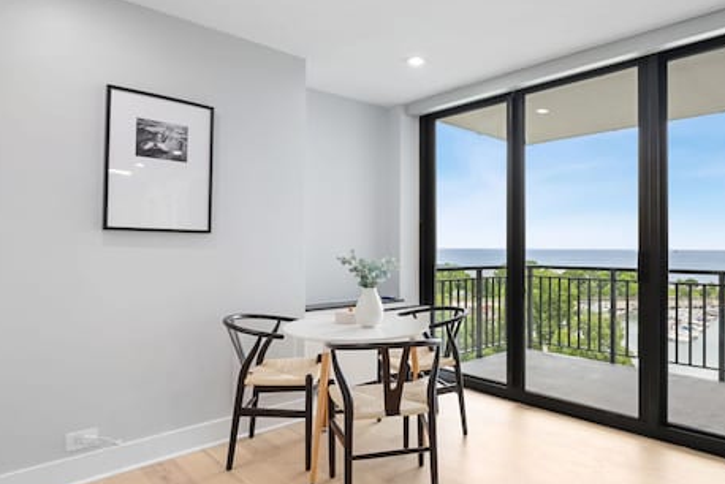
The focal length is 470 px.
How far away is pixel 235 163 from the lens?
125 inches

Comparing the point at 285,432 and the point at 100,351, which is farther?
the point at 285,432

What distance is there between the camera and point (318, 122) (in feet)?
13.7

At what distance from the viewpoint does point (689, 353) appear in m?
3.87

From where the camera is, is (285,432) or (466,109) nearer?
(285,432)

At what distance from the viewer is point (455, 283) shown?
4.62 meters

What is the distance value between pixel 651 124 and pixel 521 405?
2.24 m

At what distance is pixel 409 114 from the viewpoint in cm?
450

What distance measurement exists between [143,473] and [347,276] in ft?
7.07

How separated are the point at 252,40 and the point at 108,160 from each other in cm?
122

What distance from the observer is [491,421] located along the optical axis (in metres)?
3.18

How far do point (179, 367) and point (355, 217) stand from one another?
2.05m

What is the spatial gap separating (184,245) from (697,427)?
134 inches

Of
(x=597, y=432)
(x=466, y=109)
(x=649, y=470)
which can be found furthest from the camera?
(x=466, y=109)

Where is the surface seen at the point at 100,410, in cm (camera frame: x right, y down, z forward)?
(-138, 91, 266)

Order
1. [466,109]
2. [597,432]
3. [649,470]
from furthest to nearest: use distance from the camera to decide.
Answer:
[466,109] → [597,432] → [649,470]

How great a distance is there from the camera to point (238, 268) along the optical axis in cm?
318

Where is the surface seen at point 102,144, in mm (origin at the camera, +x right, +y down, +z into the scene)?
(-1372, -517, 2705)

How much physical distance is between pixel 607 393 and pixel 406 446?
83.7 inches

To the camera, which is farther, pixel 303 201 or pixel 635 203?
pixel 303 201

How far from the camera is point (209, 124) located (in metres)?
3.05

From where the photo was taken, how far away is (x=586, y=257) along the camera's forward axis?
13.8 feet

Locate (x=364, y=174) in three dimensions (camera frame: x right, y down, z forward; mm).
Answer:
(44, -634, 4470)
